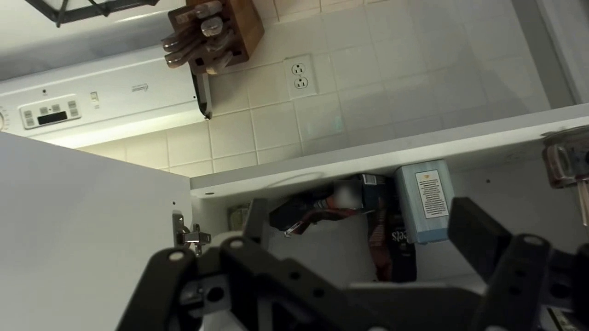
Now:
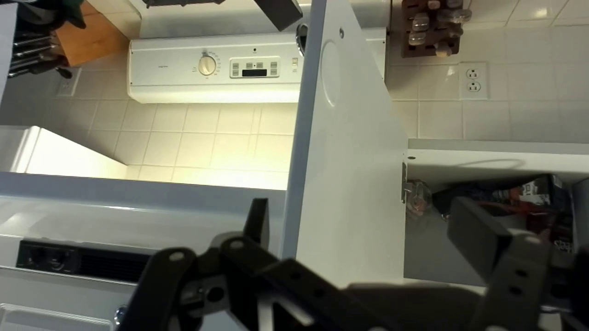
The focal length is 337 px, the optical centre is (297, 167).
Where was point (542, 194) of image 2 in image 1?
[356, 196]
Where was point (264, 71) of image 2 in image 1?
[63, 113]
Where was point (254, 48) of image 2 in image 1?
[43, 90]
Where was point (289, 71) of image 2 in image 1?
[91, 109]
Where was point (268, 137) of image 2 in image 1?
hidden
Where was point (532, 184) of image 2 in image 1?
[346, 187]
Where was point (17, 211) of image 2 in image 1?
out of view
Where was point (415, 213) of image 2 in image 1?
hidden
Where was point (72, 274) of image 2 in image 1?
out of view
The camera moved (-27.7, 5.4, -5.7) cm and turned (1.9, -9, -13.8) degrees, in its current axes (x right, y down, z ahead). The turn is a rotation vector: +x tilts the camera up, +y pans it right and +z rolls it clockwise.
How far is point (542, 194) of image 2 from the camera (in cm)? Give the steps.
In image 1: (356, 196)
Lens distortion: small
Without the rotation = (356, 196) rotated by (-1.9, 9, 13.8) degrees = (402, 229)
Disparity in x = 402 - 542 = -140 px
Pixels from centre = 402 - 297 = 105 px
Depth = (focal length · move right - pixels from centre · move ahead) / disparity = (337 · (-27.7) - 105 · (-5.7)) / (-140) = (-9334.9 - (-598.5)) / (-140) = -8736.4 / (-140) = 62.4 cm
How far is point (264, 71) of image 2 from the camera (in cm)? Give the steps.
In image 1: (63, 113)
Lens distortion: small
Without the rotation = (63, 113) rotated by (-1.9, 9, 13.8) degrees = (151, 85)
Disparity in x = 151 - 264 = -113 px
Pixels from centre = 151 - 297 = -146 px
Depth = (focal length · move right - pixels from centre · move ahead) / disparity = (337 · (-27.7) - (-146) · (-5.7)) / (-113) = (-9334.9 - 832.2) / (-113) = -10167.1 / (-113) = 90.0 cm
